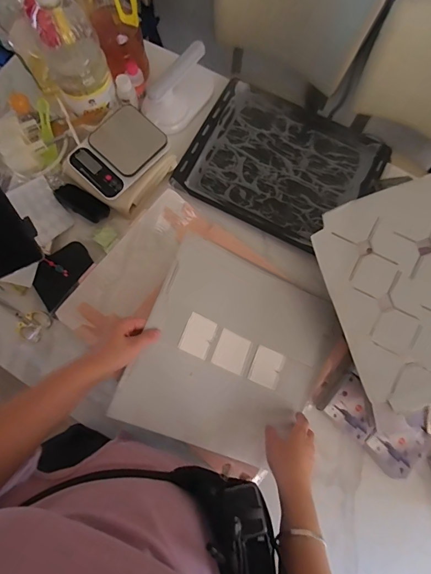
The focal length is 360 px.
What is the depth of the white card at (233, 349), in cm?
63.3
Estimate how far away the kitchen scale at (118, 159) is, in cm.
72.2
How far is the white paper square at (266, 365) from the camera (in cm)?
65.1
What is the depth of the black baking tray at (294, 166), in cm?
78.1
